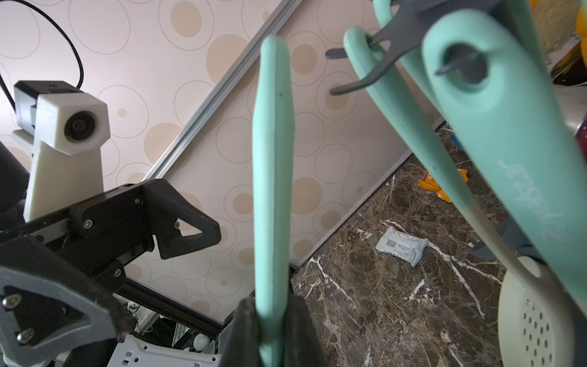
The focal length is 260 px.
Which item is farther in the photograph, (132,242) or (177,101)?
(177,101)

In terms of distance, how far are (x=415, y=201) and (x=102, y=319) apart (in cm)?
55.2

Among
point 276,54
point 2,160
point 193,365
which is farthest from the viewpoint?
point 193,365

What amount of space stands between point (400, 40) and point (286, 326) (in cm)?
9.4

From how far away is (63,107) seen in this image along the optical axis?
0.452ft

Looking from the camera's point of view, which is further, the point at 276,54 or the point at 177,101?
the point at 177,101

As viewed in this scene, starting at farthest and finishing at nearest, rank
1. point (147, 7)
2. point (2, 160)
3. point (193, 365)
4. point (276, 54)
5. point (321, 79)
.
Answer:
point (321, 79) → point (147, 7) → point (193, 365) → point (2, 160) → point (276, 54)

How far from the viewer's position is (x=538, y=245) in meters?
0.094

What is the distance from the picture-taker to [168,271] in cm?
68.7

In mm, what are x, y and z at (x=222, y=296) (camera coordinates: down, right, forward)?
(309, -215, 764)

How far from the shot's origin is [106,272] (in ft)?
0.607

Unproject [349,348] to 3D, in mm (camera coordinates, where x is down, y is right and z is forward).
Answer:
(273, 97, 487)

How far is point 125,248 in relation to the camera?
20.6 cm

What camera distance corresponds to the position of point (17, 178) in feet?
0.606

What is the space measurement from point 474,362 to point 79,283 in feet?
1.459

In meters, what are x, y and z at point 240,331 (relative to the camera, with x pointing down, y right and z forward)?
(0.040, -0.016, 0.076)

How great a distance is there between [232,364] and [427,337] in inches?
17.38

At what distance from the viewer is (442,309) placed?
1.374ft

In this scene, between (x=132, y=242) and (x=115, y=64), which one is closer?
(x=132, y=242)

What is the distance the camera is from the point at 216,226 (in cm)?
19.1

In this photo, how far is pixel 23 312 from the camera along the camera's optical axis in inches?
5.13

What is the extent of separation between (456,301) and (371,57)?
42.7 cm

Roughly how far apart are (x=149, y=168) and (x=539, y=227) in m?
0.628
